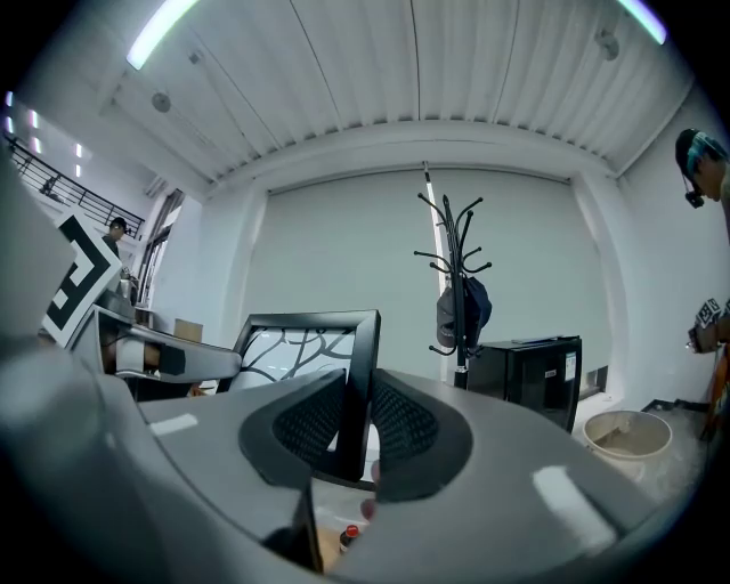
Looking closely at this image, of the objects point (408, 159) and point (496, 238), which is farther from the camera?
point (408, 159)

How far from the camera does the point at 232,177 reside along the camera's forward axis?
153.2 cm

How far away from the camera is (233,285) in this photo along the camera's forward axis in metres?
1.30

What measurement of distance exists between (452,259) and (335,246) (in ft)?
2.93

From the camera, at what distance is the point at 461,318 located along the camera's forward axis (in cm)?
57.9

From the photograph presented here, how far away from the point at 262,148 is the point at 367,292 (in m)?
1.82

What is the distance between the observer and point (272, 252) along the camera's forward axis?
4.724ft

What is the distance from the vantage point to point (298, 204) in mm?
1512

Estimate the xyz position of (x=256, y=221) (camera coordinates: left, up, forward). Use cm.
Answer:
(107.7, 61.9, 152.5)

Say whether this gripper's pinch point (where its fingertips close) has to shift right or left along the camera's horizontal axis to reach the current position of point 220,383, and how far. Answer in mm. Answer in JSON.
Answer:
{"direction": "left", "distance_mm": 140}

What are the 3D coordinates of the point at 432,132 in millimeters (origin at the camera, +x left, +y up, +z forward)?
(-567, 1224, 1082)

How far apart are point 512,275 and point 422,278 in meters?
0.65

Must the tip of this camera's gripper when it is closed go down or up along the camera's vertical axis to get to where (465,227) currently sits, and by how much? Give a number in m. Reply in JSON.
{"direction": "up", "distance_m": 0.250}

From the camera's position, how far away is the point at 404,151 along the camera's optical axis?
126.0 centimetres

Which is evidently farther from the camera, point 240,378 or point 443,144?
point 443,144

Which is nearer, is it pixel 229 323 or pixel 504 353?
pixel 504 353

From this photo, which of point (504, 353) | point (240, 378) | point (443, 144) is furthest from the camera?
point (443, 144)

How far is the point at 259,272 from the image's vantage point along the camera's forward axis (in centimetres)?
142.1

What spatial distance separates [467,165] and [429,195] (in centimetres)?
52.9

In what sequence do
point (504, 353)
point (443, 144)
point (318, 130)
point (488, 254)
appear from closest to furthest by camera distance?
point (504, 353)
point (488, 254)
point (443, 144)
point (318, 130)

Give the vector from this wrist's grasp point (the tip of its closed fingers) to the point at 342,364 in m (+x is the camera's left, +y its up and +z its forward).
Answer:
(0.008, -0.006, 0.012)

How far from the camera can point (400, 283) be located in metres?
1.14

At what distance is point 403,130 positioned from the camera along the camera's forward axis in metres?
1.14

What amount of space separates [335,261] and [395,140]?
1.14m

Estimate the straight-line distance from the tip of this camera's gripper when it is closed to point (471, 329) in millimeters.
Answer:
607

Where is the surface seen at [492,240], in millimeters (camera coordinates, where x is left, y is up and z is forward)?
(-931, 312, 1059)

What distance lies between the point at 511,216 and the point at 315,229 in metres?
1.60
